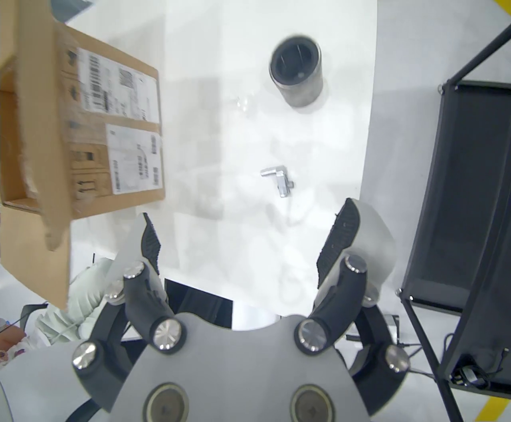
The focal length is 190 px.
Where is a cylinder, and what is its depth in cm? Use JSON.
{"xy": [296, 72], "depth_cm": 19.7}
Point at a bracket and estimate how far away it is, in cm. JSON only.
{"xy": [278, 178], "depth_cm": 25.8}
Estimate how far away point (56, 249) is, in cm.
23.6
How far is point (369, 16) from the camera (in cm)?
20.2
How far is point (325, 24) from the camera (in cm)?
22.1
